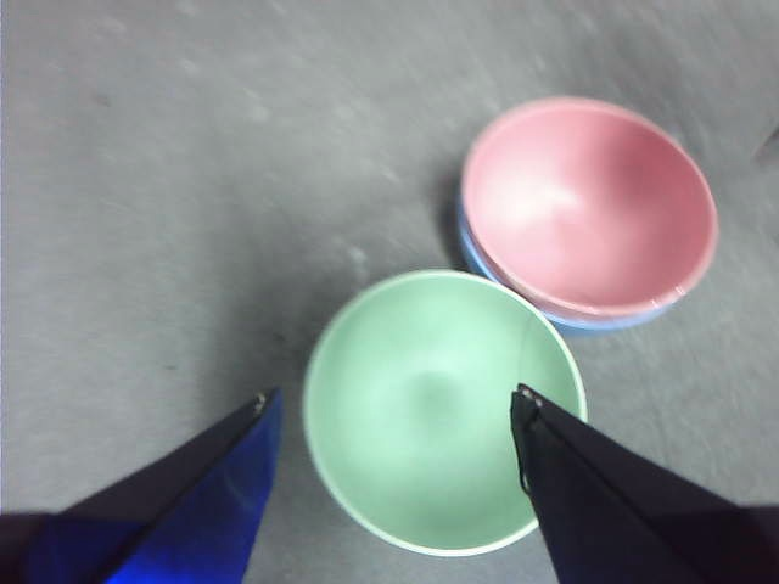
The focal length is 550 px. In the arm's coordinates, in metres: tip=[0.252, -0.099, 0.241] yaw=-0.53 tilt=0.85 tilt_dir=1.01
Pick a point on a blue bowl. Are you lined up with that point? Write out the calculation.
Blue bowl: pixel (572, 327)
Where the gripper would land, going straight down: (389, 504)
Offset right in the picture ~ 0.110 m
Offset up in the picture ~ 0.098 m
Picture right, in the arm's axes = (cos(yaw), sin(yaw)) = (cos(-0.53), sin(-0.53)) = (0.863, -0.506)
Picture up, in the arm's axes = (-sin(yaw), cos(yaw)) = (0.506, 0.863)
Move = offset right * picture right + offset up * picture up = 0.110 * (0.863, -0.506) + 0.098 * (0.506, 0.863) = (0.145, 0.029) m
Target = tip + move = (0.252, -0.099) + (0.145, 0.029) = (0.397, -0.070) m
Distance to move = sqrt(0.145**2 + 0.029**2) = 0.148 m
Lined up (within 0.02 m)? 0.148 >= 0.02, so no
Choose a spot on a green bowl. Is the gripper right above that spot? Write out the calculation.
Green bowl: pixel (418, 365)
Where the gripper would land, going straight down: (389, 504)
Offset right in the picture ~ 0.019 m
Offset up in the picture ~ 0.091 m
Picture right, in the arm's axes = (cos(yaw), sin(yaw)) = (cos(-0.53), sin(-0.53)) = (0.863, -0.506)
Picture up, in the arm's axes = (-sin(yaw), cos(yaw)) = (0.506, 0.863)
Move = offset right * picture right + offset up * picture up = 0.019 * (0.863, -0.506) + 0.091 * (0.506, 0.863) = (0.062, 0.069) m
Target = tip + move = (0.252, -0.099) + (0.062, 0.069) = (0.314, -0.030) m
Distance to move = sqrt(0.062**2 + 0.069**2) = 0.093 m
Lined up (within 0.02 m)? 0.093 >= 0.02, so no
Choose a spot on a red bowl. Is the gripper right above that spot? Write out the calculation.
Red bowl: pixel (590, 212)
Where the gripper would land, going straight down: (389, 504)
Offset right in the picture ~ 0.154 m
Offset up in the picture ~ 0.212 m
Picture right, in the arm's axes = (cos(yaw), sin(yaw)) = (cos(-0.53), sin(-0.53)) = (0.863, -0.506)
Picture up, in the arm's axes = (-sin(yaw), cos(yaw)) = (0.506, 0.863)
Move = offset right * picture right + offset up * picture up = 0.154 * (0.863, -0.506) + 0.212 * (0.506, 0.863) = (0.240, 0.105) m
Target = tip + move = (0.252, -0.099) + (0.240, 0.105) = (0.492, 0.006) m
Distance to move = sqrt(0.240**2 + 0.105**2) = 0.262 m
Lined up (within 0.02 m)? 0.262 >= 0.02, so no
